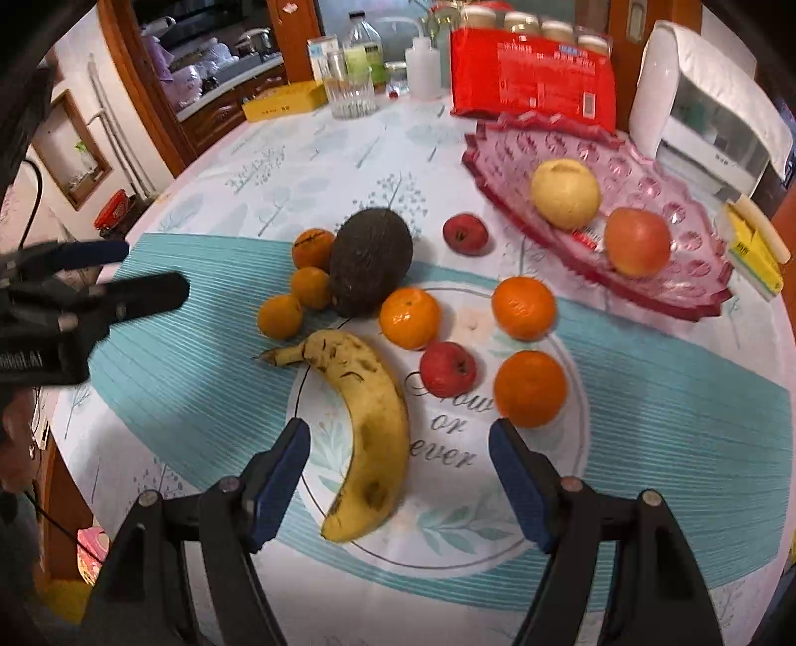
Were the photo printed and hung upside down on a wall, which of the yellow apple @ (564, 191) or the spotted banana would be seen nearer the floor? Format: JSON
Answer:
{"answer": "the yellow apple"}
Which way should the camera turn, left or right, for the yellow apple @ (564, 191) to still be visible after whatever is at the centre of the current view has left the frame? Format: JSON
Answer:
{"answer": "right"}
If the picture were rotated 90 degrees to the left, would the yellow apple @ (564, 191) sit above or below the dark avocado? Format: JSON
Answer:
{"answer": "above"}
Of the red apple @ (638, 240) or the dark avocado, which would a left-moving sweep hit last? Format: JSON
Answer:
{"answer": "the dark avocado"}
Tapping the red apple @ (638, 240) on its left edge sends it which way, toward the centre or away from the centre of the image? Format: JSON
Answer:
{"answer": "away from the centre"}
